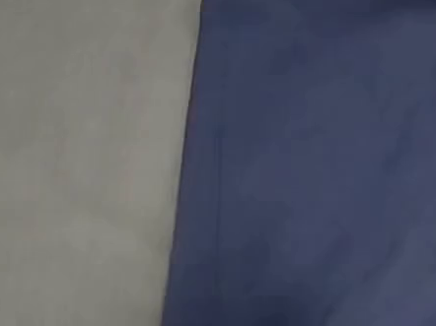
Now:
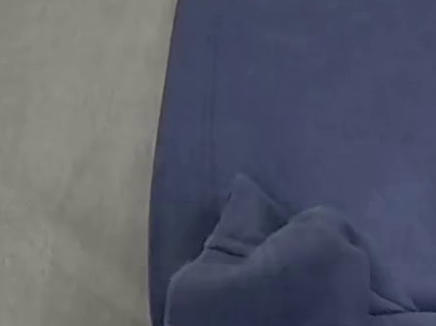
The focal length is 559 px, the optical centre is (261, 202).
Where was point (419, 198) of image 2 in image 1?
[370, 189]
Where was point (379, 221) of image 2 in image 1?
[339, 204]
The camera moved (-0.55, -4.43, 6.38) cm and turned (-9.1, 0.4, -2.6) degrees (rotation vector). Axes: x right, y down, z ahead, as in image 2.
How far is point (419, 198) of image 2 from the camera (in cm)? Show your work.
Match in image 1: (370, 189)
Lens distortion: small
Corrected for the turn = (370, 189) rotated by (9.1, -0.4, 2.6) degrees = (370, 104)
Parallax in y = 104 - 198 = -94 px
Pixels from centre = 104 - 202 = -98 px
Depth = (focal length · move down - pixels from centre · move ahead) / parallax = (559 · (-4.43) - (-98) · 6.38) / (-94) = (-2476.37 - (-625.24)) / (-94) = -1851.13 / (-94) = 19.7 cm
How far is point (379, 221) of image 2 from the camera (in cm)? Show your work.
Match in image 1: (339, 204)
Lens distortion: small
Corrected for the turn = (339, 204) rotated by (9.1, -0.4, 2.6) degrees = (338, 118)
Parallax in y = 118 - 221 = -103 px
Pixels from centre = 118 - 202 = -84 px
Depth = (focal length · move down - pixels from centre · move ahead) / parallax = (559 · (-4.43) - (-84) · 6.38) / (-103) = (-2476.37 - (-535.92)) / (-103) = -1940.45 / (-103) = 18.8 cm
